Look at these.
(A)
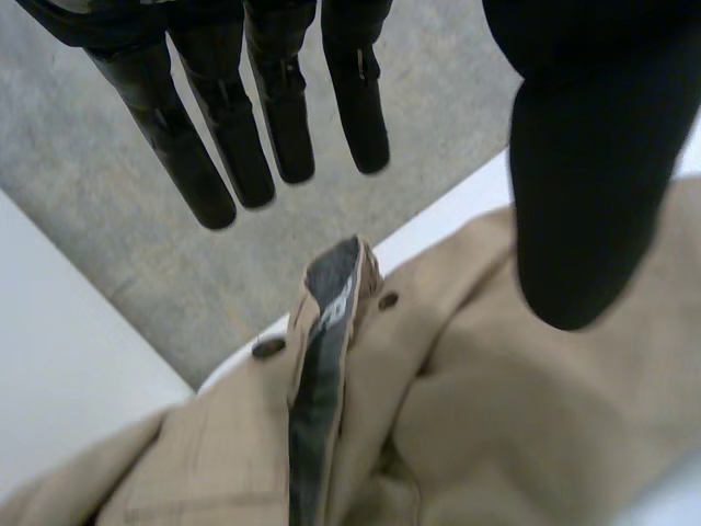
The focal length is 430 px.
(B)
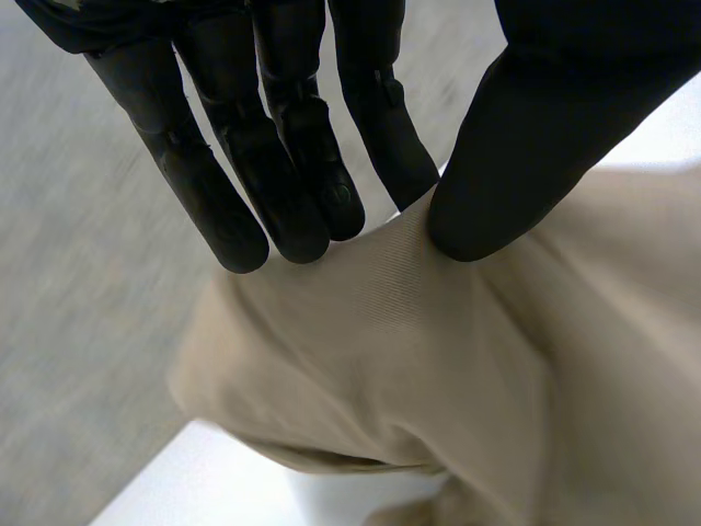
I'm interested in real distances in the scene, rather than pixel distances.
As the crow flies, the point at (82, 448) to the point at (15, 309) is 18.4 cm.
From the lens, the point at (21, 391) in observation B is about 46.5 cm away.
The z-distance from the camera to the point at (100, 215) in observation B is 45.6 cm.
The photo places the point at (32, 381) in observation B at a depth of 46.8 cm.
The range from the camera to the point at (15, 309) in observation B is 44.5 cm.
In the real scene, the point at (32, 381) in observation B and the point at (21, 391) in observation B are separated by 1.4 cm, point to point.
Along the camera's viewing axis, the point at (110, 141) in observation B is 44.2 cm out.
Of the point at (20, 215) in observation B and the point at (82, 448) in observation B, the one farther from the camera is the point at (82, 448) in observation B.
